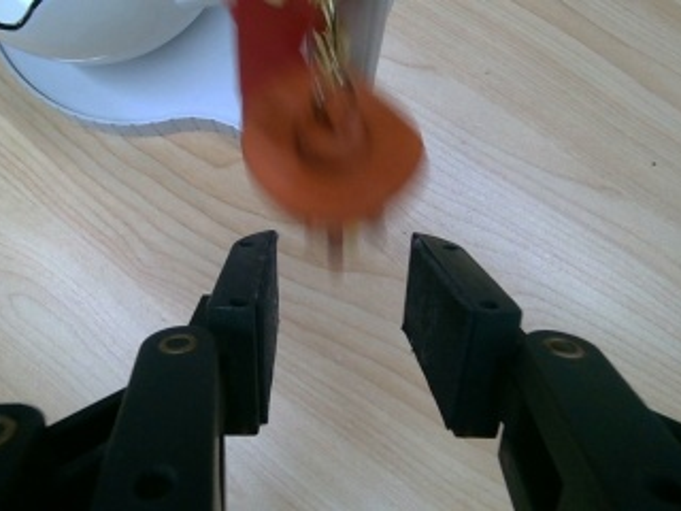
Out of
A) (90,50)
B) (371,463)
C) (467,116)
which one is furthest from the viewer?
(467,116)

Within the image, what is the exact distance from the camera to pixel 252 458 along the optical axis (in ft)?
0.722

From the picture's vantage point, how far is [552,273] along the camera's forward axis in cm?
23.6

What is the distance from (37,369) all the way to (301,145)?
20.3 centimetres

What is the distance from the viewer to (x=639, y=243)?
0.240 metres

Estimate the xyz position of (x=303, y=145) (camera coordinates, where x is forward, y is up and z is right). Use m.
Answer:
(0.102, 0.024, -0.008)

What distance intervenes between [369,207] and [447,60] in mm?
181

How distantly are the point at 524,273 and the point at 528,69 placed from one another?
106 millimetres

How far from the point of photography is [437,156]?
0.785 feet

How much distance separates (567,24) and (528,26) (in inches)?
0.78

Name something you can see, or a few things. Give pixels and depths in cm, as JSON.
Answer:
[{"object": "red-orange round tag", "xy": [330, 145], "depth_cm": 10.1}]

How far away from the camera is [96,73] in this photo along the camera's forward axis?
22.3 centimetres

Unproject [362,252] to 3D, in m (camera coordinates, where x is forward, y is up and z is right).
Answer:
(0.233, 0.002, 0.011)

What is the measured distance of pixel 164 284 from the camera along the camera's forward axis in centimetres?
22.7

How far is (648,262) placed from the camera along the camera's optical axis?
0.784 feet

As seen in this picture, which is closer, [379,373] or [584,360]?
[584,360]

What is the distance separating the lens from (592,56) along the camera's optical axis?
9.80 inches

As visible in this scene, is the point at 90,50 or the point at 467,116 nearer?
the point at 90,50
